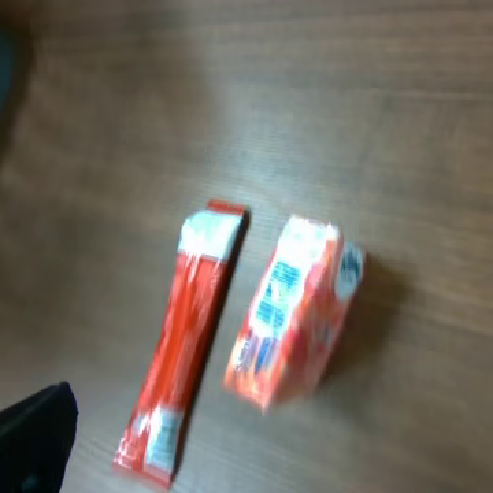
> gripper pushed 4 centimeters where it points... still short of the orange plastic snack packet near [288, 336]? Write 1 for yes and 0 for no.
1
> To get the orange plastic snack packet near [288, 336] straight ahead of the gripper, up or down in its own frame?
down
